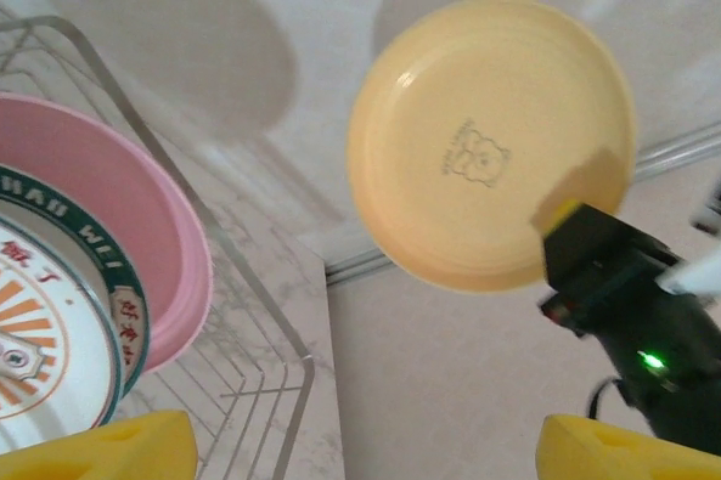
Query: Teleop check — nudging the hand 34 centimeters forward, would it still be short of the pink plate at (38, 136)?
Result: No.
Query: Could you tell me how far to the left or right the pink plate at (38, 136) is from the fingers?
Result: Should be 18.5 centimeters to the left.
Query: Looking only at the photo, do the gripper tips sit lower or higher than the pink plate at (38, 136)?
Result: In the photo, the gripper tips appear lower than the pink plate at (38, 136).
